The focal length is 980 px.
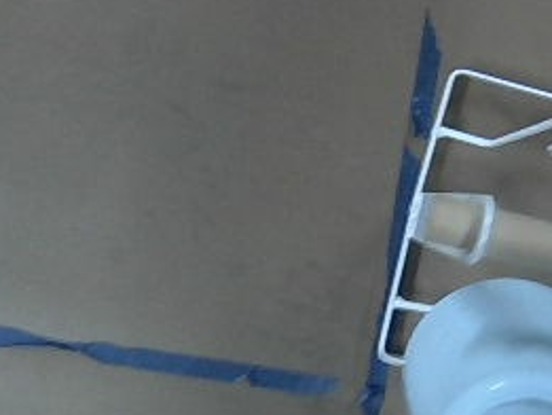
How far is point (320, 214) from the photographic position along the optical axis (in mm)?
445

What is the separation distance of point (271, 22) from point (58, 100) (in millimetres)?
101

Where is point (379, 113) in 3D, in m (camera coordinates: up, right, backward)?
(0.042, 0.047, -0.443)

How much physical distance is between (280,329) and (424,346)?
0.376 feet

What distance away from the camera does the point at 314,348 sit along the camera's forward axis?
17.58 inches

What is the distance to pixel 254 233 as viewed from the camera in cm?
44.7

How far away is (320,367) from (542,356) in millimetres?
166

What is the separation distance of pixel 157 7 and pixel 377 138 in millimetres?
112

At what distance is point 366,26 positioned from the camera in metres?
0.442

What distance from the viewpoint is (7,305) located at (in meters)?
0.454

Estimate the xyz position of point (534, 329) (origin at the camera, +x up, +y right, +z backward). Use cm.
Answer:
(-3.9, 8.4, -31.2)

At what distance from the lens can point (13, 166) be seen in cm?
45.3

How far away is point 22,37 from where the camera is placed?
0.452 m

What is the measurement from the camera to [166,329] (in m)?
0.450

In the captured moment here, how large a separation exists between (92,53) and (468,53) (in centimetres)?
16.6

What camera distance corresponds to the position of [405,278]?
0.441 m

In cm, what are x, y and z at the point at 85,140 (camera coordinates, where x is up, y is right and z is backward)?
(2.9, -8.4, -45.1)
